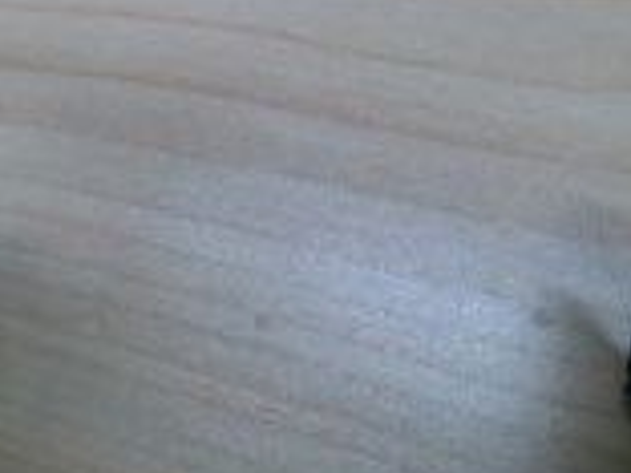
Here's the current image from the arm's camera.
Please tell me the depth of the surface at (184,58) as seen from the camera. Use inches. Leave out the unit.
4.7
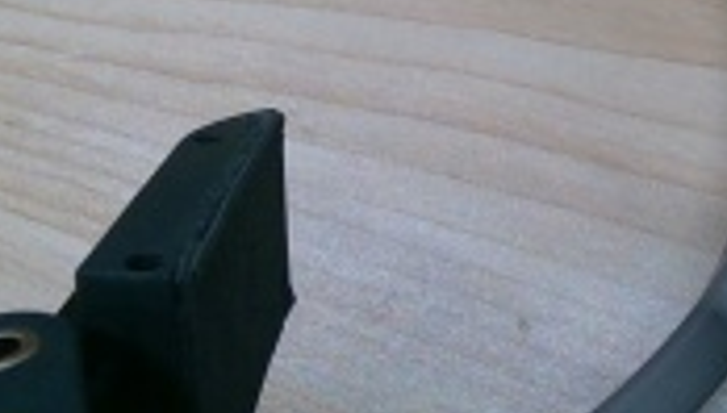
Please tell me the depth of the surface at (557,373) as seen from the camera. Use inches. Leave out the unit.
4.8
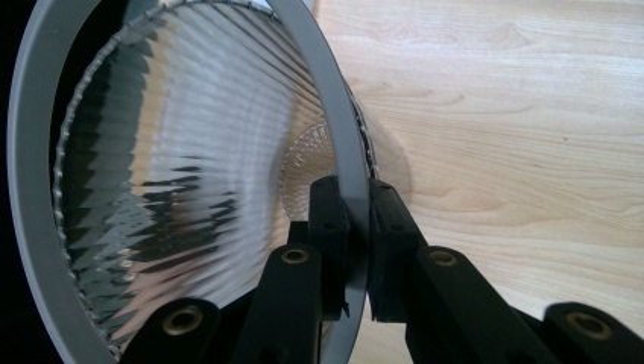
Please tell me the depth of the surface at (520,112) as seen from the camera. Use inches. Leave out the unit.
12.8
